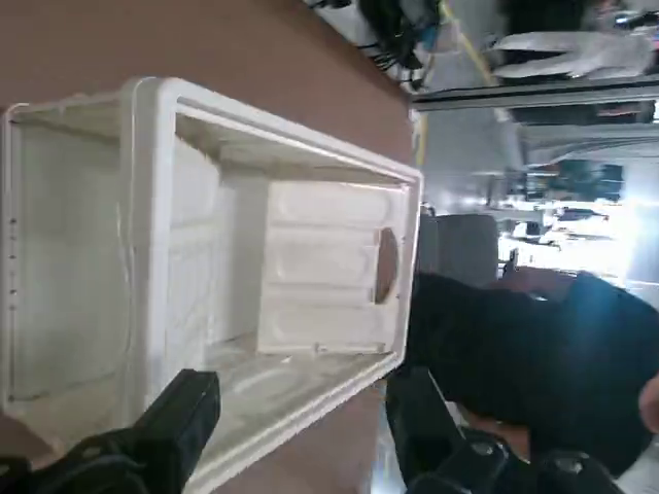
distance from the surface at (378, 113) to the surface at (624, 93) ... 48.8cm
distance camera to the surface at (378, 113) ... 89.9cm
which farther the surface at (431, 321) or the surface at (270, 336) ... the surface at (431, 321)
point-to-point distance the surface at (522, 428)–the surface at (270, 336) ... 84.8cm
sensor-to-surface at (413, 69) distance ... 95.3cm
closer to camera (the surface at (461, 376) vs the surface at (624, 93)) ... the surface at (624, 93)
